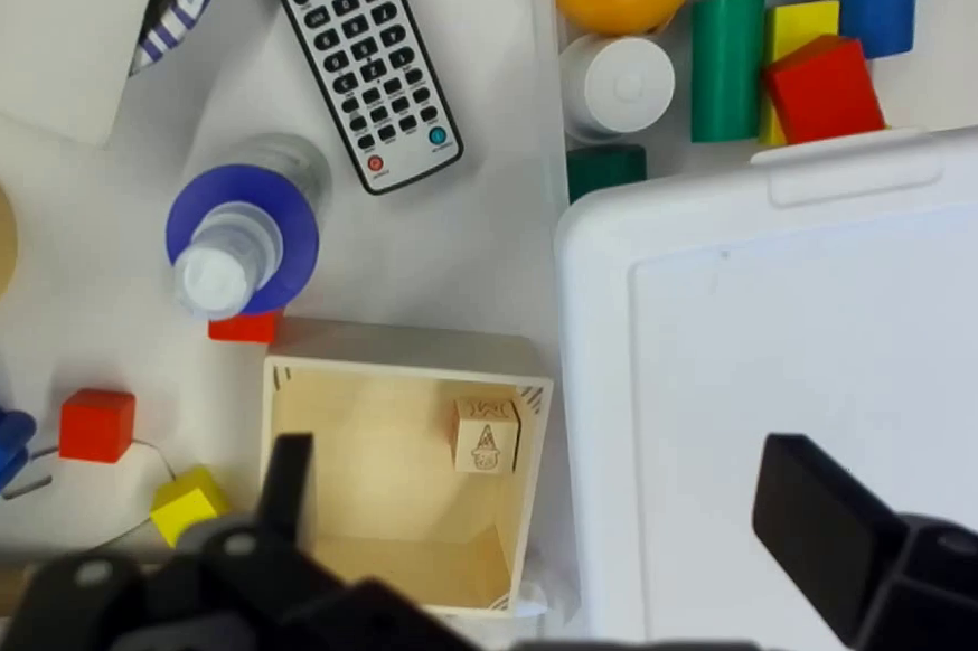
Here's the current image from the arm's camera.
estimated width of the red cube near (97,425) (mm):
36
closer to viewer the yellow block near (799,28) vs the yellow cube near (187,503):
yellow block
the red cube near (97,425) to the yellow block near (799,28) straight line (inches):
14.5
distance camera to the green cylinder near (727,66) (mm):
353
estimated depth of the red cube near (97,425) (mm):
405
